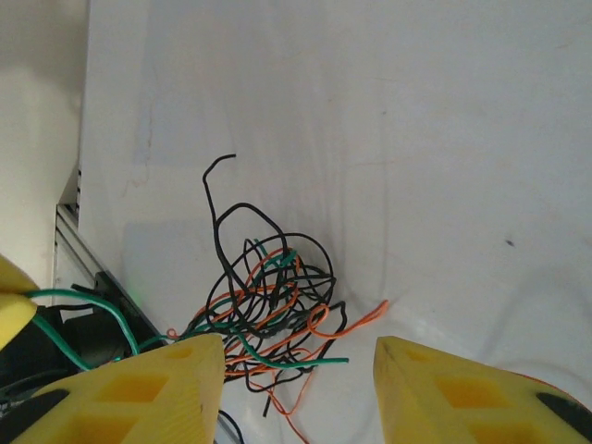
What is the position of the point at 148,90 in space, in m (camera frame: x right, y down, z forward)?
(-0.153, -0.138, 0.379)

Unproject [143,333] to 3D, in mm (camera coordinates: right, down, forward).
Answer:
(-176, 131, 424)

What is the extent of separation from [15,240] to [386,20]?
2.235 feet

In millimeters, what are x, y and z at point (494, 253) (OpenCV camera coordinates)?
(92, 15, 166)

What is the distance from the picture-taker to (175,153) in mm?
352

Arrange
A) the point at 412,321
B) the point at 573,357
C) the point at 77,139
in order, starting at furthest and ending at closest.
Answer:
the point at 77,139 → the point at 412,321 → the point at 573,357

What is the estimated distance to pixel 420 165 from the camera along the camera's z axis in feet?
0.614

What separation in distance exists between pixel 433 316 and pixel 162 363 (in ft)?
0.501

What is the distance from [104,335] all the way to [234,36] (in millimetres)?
347

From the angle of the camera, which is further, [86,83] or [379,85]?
[86,83]

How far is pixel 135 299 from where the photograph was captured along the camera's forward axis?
1.439ft

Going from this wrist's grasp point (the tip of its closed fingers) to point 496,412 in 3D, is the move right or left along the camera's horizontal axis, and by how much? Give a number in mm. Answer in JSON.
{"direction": "right", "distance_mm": 32}

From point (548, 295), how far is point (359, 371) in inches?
4.51

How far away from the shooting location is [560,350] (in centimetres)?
15.1

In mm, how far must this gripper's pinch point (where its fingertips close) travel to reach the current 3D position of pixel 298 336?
164

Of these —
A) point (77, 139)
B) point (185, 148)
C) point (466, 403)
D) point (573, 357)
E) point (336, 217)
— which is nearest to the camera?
point (466, 403)

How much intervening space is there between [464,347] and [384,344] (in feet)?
0.386

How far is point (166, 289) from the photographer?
0.382 m

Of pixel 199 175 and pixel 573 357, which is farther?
pixel 199 175

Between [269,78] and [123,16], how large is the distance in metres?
0.266

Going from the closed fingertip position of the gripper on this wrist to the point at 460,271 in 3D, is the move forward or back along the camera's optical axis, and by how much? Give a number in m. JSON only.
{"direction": "forward", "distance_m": 0.083}

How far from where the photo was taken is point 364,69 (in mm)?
205

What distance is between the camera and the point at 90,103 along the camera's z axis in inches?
19.51

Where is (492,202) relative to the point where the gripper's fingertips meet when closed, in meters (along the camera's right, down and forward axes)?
(0.089, -0.043, 0.071)

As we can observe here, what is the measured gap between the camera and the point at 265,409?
0.285 m

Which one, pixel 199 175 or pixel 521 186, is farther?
pixel 199 175

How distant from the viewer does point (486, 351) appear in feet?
0.563
